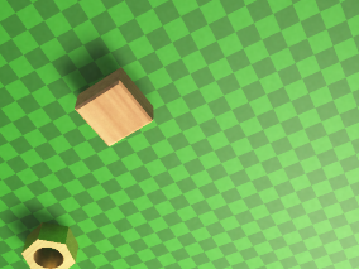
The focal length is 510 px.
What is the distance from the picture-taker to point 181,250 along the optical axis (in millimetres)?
373

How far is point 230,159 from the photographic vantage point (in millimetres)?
329

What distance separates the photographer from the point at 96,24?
276 mm

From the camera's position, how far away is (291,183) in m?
0.341

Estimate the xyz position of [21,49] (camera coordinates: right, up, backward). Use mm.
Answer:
(-89, 48, -283)

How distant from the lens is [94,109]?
0.285 metres

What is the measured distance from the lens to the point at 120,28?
0.278 meters

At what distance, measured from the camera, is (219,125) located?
0.315 m

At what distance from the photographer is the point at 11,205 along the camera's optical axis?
1.135ft

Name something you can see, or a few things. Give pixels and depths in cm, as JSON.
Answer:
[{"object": "block", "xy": [114, 107], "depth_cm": 28.5}, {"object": "nut", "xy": [51, 256], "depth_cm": 36.5}]
